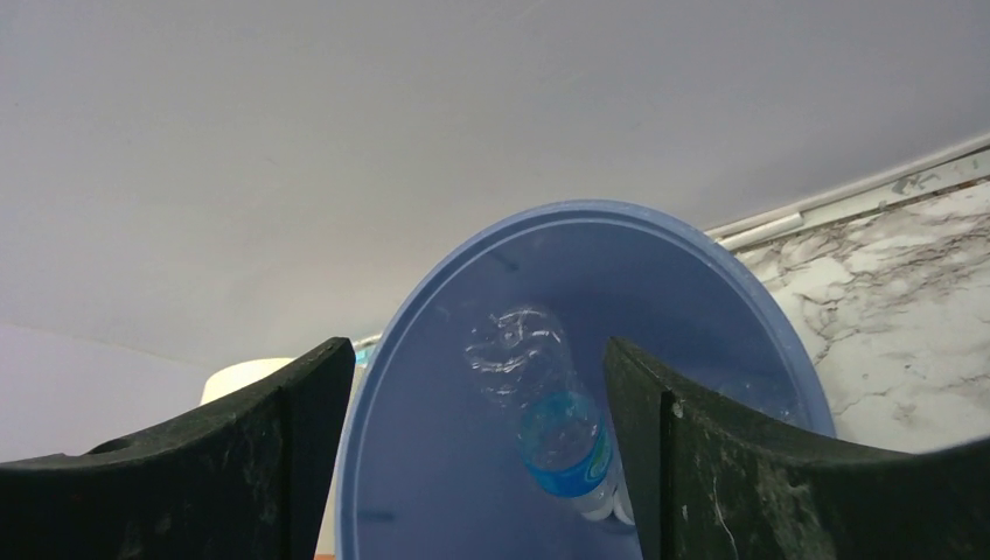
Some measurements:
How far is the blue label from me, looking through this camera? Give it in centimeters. roughly 33.4 cm
